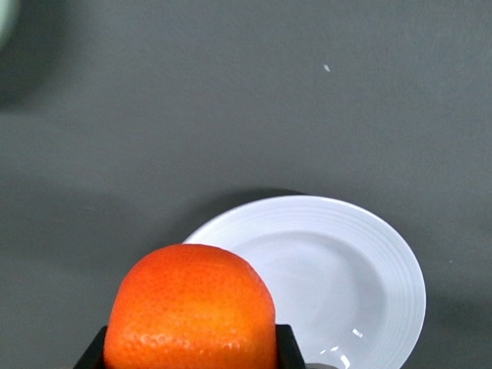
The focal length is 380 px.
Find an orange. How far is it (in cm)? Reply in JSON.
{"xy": [190, 354], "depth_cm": 12.0}
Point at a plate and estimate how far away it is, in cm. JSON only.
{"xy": [336, 280], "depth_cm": 32.2}
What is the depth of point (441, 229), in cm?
31.9
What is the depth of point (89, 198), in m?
0.307
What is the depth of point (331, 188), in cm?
30.6
